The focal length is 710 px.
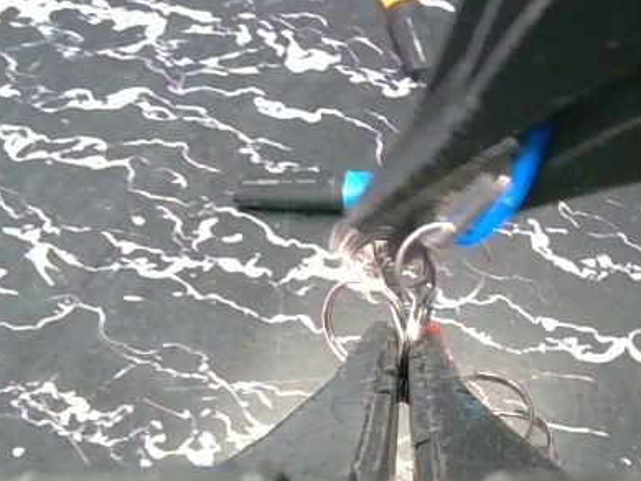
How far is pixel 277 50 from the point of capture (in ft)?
1.817

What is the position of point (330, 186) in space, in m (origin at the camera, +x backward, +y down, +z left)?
(-0.445, -0.033, -0.008)

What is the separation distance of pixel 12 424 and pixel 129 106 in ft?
0.797

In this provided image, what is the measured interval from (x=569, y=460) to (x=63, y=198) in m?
0.363

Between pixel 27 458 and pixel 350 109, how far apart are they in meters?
0.292

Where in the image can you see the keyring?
[355,310]

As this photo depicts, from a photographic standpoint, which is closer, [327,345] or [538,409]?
[538,409]

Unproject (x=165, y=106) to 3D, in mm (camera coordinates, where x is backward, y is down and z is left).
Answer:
(-539, -97, 110)

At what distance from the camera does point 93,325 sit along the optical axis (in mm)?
437

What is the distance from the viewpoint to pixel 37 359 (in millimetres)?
432

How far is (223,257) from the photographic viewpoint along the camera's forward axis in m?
0.448

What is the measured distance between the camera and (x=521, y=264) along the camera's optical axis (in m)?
0.404

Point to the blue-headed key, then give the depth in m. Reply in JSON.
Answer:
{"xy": [508, 190], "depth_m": 0.132}

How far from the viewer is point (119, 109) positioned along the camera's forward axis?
546mm

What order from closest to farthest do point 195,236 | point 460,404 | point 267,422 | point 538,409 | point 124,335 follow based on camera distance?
point 460,404, point 538,409, point 267,422, point 124,335, point 195,236

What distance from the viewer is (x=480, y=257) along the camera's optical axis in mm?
412

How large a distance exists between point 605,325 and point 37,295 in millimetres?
338

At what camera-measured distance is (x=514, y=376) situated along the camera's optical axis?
0.366 meters

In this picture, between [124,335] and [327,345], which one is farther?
[124,335]
